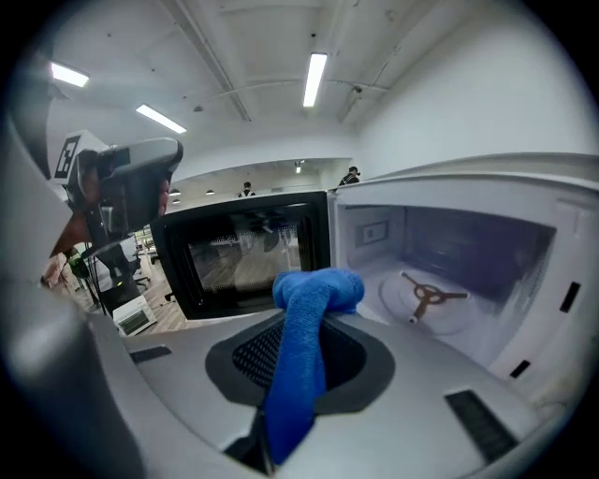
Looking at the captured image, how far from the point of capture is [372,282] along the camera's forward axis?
29.8 cm

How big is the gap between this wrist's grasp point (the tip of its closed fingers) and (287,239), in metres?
0.173

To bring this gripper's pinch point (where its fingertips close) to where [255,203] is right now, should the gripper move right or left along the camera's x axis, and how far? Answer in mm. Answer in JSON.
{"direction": "left", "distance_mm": 72}

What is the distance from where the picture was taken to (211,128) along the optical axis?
2.760m

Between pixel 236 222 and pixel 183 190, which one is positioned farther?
pixel 183 190

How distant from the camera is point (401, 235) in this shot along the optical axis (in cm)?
37.3

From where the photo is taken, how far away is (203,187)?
380.2 cm

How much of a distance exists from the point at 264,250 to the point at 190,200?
5.259 m

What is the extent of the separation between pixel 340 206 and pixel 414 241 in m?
0.287

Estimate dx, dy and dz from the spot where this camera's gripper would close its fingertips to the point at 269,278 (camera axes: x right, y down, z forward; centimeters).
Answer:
(-6.1, 2.6, 17.4)

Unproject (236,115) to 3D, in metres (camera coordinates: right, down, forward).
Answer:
(-1.670, -3.156, 2.699)

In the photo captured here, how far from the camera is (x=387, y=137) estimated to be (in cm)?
206.2

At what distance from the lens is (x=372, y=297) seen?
0.831ft

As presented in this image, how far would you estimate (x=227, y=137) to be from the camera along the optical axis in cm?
291.0

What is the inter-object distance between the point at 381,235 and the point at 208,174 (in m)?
4.411

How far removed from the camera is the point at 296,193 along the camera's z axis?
240 mm

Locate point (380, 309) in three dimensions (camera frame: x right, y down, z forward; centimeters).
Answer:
(13.9, 12.3, 21.7)

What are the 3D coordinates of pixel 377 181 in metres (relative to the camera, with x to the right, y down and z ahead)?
(0.096, -0.075, 0.160)

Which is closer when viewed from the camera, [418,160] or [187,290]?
[187,290]

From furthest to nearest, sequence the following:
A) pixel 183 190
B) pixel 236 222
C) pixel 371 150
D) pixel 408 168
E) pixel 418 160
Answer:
pixel 183 190 > pixel 371 150 > pixel 408 168 > pixel 418 160 > pixel 236 222

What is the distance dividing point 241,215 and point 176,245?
0.140 m

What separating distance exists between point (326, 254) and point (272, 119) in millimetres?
4090

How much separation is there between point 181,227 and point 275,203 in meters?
0.176

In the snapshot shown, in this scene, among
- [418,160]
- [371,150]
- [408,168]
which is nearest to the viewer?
[418,160]

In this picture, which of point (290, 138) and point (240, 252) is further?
point (290, 138)

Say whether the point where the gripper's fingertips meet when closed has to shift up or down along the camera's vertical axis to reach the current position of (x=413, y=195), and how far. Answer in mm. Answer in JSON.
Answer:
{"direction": "up", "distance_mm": 99}

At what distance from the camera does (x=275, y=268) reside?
279 millimetres
